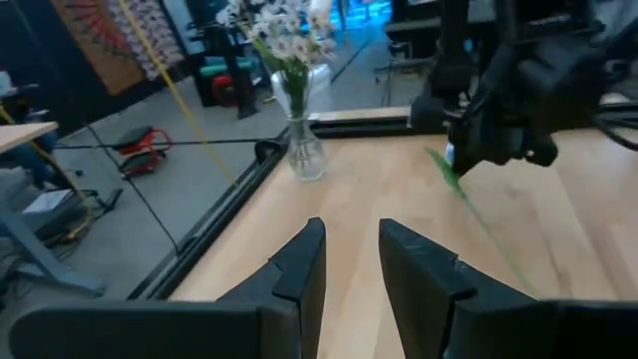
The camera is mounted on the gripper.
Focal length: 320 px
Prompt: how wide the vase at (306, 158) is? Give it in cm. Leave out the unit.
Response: 6.7

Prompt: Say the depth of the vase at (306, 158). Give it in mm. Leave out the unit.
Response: 630

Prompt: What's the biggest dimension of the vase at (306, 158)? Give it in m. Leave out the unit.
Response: 0.122

